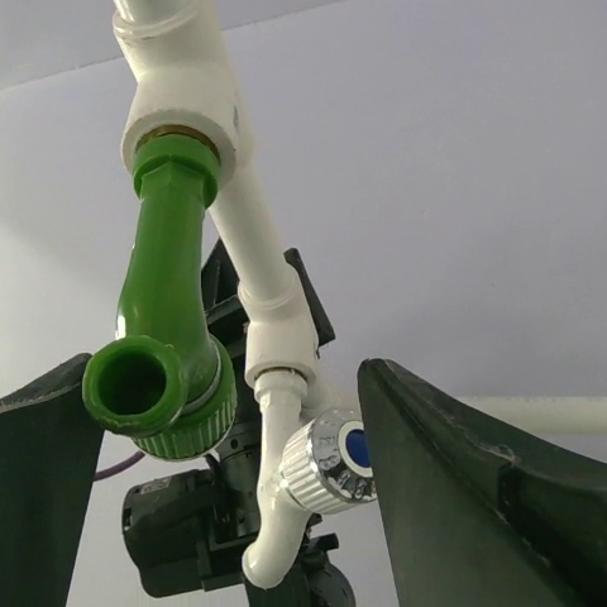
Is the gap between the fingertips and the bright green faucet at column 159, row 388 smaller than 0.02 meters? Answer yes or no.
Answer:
No.
